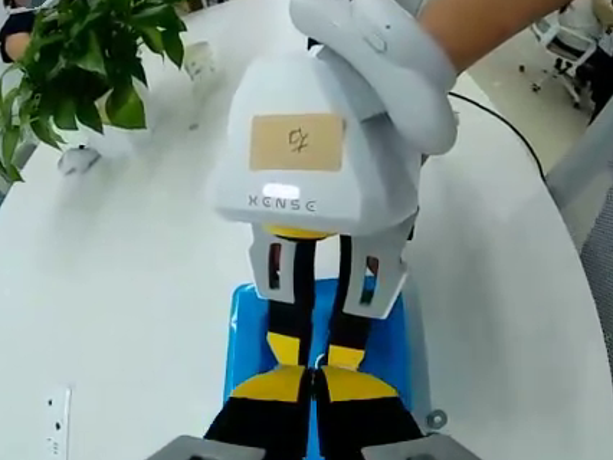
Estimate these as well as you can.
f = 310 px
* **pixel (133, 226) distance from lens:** 14.0 in
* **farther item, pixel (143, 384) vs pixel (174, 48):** Pixel (174, 48)
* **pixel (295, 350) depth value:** 6.7 in
